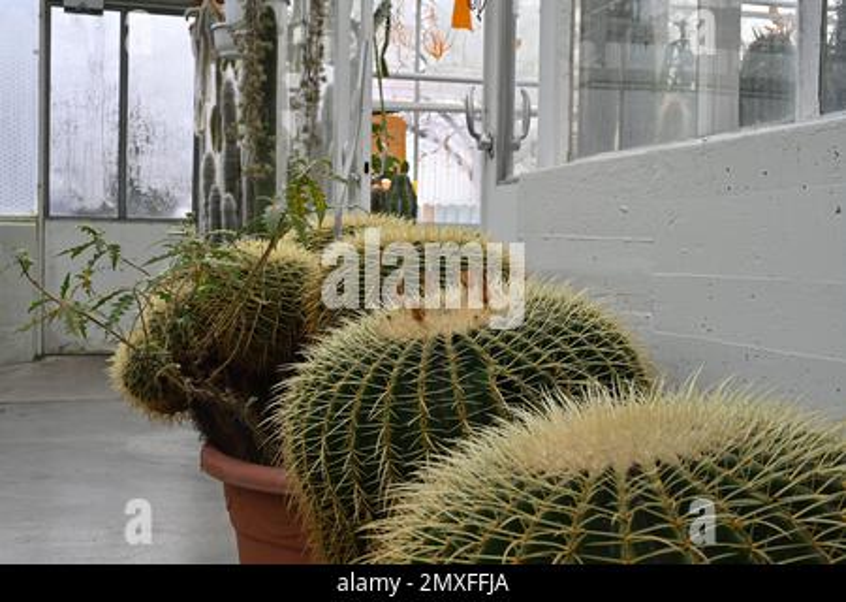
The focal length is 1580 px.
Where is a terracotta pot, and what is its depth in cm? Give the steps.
Position in the image: (258, 510)
Opposite edges: (207, 444), (294, 563)
Apparent size = √((294 − 207)² + (563 − 444)²) = 147 px
Actual size ≈ 30.4 cm
Distance from the camera = focal length × actual size ÷ apparent size = 1580 × 30.4 ÷ 147 = 326.7 cm
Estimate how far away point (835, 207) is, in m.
2.96
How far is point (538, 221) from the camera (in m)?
3.66
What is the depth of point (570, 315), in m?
2.96
